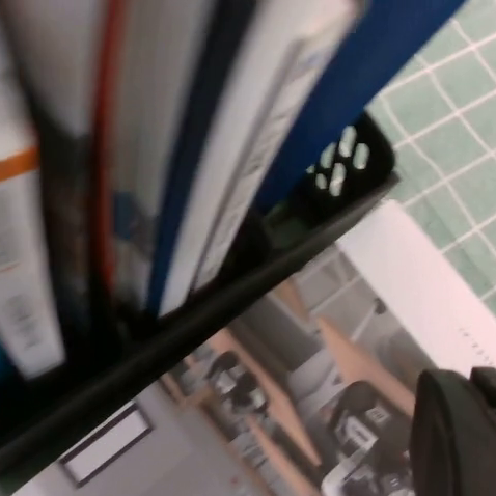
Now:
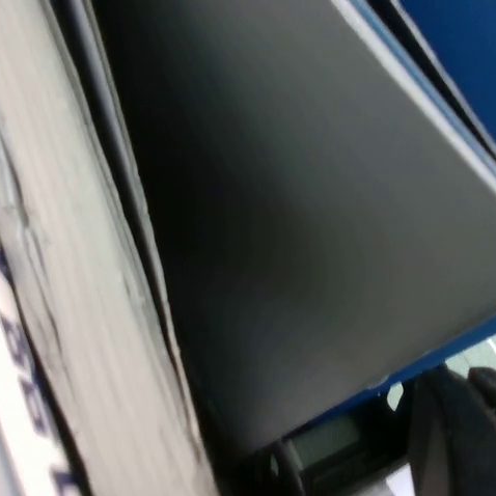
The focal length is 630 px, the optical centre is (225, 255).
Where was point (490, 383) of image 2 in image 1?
on the gripper
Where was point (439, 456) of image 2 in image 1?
on the gripper
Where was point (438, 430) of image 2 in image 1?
on the gripper
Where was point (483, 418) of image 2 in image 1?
on the gripper
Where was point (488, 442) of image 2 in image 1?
on the gripper
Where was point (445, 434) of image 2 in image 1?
on the gripper
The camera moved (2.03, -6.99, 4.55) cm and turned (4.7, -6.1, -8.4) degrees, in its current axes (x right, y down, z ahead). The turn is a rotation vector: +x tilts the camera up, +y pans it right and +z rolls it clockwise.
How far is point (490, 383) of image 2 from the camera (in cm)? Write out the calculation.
In image 1: it moves with the camera, so can't triangulate
Estimated depth ≈ 10.6 cm
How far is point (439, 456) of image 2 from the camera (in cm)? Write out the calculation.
In image 1: it moves with the camera, so can't triangulate
Estimated depth ≈ 9.8 cm
